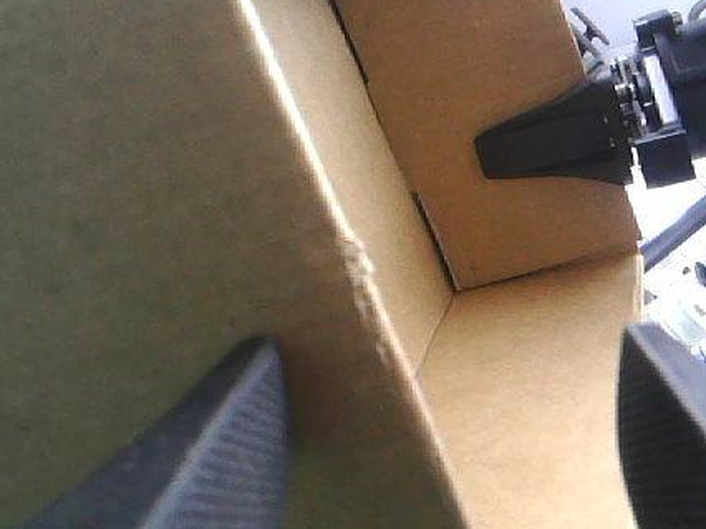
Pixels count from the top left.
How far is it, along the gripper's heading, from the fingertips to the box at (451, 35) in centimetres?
24.0 cm

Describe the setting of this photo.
It is a close-up view of an open cardboard box, with robot grippers around it and a bright, cluttered background at the right.

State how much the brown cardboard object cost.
The photo doesn't show its price, so I can't tell.

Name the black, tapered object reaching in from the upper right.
A robot gripper

